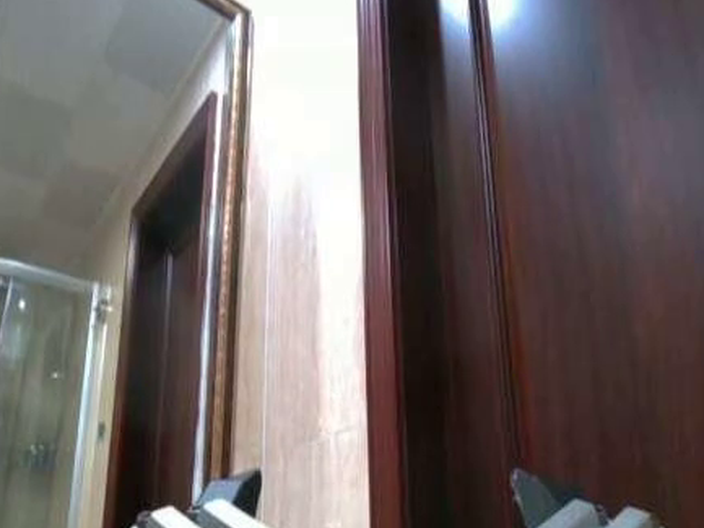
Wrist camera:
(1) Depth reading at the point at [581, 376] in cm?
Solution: The point at [581, 376] is at a depth of 71 centimetres.
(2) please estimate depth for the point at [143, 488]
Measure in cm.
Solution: Measured from the camera, the point at [143, 488] is 174 centimetres away.
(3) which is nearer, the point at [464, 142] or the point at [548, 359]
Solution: Of the point at [548, 359] and the point at [464, 142], the one nearer the lens is the point at [548, 359].
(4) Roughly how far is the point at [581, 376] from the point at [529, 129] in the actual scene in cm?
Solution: Taking depth into account, the point at [581, 376] and the point at [529, 129] are 32 centimetres apart.
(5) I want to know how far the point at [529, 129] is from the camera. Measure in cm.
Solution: The camera sees the point at [529, 129] at a depth of 87 centimetres.
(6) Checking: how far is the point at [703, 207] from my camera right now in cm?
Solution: The range from the camera to the point at [703, 207] is 64 centimetres.
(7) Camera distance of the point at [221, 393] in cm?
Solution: The distance from the camera to the point at [221, 393] is 106 centimetres.
